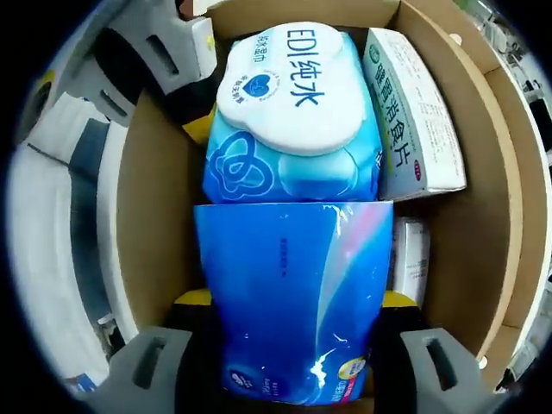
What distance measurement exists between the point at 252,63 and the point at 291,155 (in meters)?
0.061

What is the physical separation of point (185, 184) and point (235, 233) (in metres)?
0.052

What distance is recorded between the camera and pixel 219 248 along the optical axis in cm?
7.7

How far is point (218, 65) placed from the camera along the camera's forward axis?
69 mm

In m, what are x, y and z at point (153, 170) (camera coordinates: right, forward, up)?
(-0.066, 0.070, 0.020)

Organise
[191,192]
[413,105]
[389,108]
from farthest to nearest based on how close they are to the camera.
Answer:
1. [191,192]
2. [389,108]
3. [413,105]

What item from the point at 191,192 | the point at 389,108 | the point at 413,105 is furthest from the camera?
the point at 191,192

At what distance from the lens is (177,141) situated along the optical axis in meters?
0.086

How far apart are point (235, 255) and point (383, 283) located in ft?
0.226

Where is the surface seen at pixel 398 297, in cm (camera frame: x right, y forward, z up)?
(6.2, 8.0, -4.9)

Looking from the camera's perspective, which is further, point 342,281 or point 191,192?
point 191,192

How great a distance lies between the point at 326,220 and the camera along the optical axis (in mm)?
71

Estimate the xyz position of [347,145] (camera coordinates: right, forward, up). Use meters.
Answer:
(0.026, 0.073, 0.029)

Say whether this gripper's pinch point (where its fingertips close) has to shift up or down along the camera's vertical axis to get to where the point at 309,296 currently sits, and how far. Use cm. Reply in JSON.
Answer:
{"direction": "up", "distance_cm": 2.1}

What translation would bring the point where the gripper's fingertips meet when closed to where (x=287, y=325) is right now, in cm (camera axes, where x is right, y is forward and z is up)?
(-1.1, -6.0, 0.6)

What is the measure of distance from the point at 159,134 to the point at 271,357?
0.410 ft

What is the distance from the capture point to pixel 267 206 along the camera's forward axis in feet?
0.241

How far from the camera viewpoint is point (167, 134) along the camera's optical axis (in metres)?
0.077

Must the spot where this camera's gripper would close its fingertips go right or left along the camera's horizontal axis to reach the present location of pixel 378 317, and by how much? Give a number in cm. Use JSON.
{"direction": "right", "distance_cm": 3.3}

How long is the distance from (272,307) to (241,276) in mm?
19

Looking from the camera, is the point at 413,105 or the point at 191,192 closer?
the point at 413,105

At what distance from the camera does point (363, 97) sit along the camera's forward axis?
0.070m

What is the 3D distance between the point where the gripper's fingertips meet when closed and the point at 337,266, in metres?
0.068

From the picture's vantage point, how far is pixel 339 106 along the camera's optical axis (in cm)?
6.9

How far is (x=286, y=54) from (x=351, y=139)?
6.2 centimetres

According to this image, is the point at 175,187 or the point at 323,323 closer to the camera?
the point at 323,323

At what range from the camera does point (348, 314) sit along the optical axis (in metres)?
0.068
